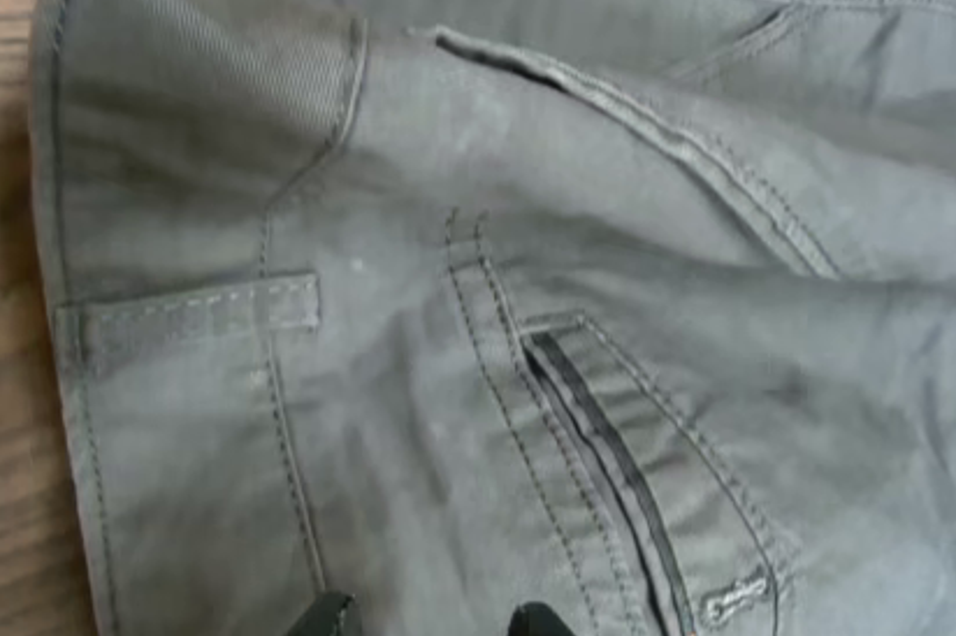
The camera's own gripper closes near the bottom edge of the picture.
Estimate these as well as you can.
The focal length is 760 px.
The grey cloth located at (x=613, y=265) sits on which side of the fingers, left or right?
With the gripper as reference, the grey cloth located at (x=613, y=265) sits to the right.
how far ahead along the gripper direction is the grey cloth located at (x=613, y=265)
The fingertips would come level with the grey cloth located at (x=613, y=265) after a forward move of 10.7 centimeters.
